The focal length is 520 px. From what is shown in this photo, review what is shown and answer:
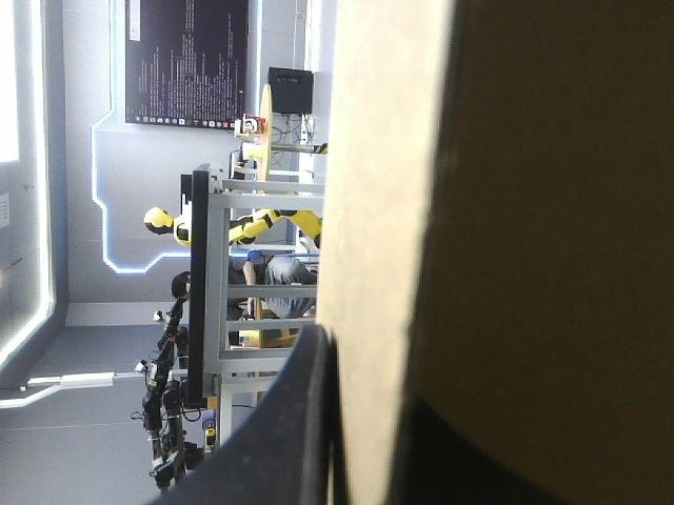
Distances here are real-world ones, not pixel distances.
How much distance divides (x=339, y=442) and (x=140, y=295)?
4.656 metres

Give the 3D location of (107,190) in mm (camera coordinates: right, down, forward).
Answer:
(-1798, -286, 4191)

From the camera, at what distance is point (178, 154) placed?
13.797ft

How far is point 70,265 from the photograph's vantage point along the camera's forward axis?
431.4 centimetres

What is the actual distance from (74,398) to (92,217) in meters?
1.422

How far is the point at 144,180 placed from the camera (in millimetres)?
4206

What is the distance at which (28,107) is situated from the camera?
12.767 ft

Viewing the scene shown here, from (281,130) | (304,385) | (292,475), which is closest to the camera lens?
(292,475)

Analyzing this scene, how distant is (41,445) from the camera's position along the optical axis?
3276 mm

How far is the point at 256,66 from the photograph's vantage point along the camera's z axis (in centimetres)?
415.7

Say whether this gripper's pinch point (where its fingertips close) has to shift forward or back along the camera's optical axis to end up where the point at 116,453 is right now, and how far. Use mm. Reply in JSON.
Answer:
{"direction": "forward", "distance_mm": 3128}

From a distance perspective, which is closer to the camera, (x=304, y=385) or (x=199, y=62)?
(x=304, y=385)

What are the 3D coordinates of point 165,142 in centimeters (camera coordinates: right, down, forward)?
(-133.4, -67.4, 417.7)

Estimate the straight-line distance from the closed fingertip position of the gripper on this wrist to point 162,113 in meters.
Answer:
4.331

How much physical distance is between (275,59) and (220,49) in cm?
42.9

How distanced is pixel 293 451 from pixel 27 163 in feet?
14.786

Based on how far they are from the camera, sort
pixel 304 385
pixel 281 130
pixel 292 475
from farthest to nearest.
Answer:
pixel 281 130 → pixel 304 385 → pixel 292 475

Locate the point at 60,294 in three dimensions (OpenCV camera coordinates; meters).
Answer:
(-2.218, 0.551, 4.284)

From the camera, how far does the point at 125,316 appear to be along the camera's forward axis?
4.437 meters

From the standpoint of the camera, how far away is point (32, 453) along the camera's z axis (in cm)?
322.0

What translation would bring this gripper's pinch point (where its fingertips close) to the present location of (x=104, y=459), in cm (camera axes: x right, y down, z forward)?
(-139.3, 139.2, 309.2)

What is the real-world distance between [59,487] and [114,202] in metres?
2.083

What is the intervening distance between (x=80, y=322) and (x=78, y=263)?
508 mm

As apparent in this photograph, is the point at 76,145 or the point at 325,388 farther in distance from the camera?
the point at 76,145

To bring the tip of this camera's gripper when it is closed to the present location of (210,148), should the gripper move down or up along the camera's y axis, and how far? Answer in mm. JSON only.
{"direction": "up", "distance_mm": 664}

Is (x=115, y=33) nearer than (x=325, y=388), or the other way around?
(x=325, y=388)

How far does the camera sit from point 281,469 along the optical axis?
0.214 feet
